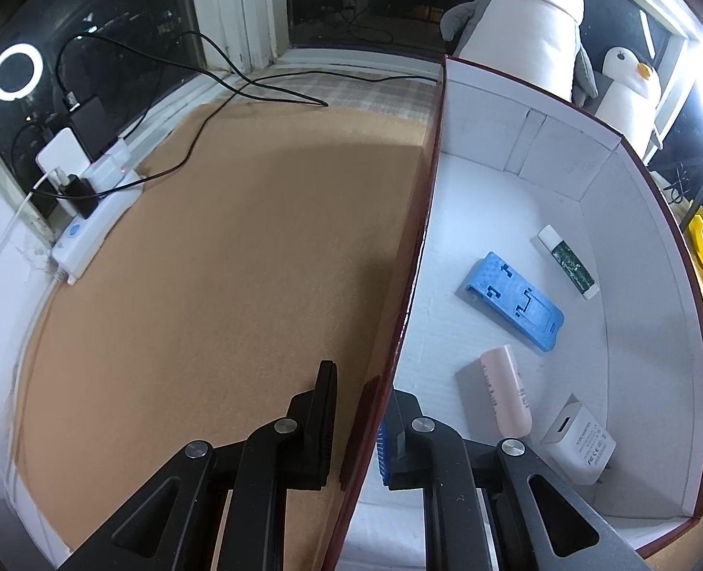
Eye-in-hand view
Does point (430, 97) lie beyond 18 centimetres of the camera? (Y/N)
Y
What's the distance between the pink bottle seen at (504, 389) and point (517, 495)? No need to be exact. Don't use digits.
ten centimetres
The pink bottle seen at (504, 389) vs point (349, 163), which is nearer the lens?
the pink bottle seen at (504, 389)
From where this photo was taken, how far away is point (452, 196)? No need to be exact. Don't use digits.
twenty-three centimetres
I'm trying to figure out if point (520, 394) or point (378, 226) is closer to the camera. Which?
point (520, 394)
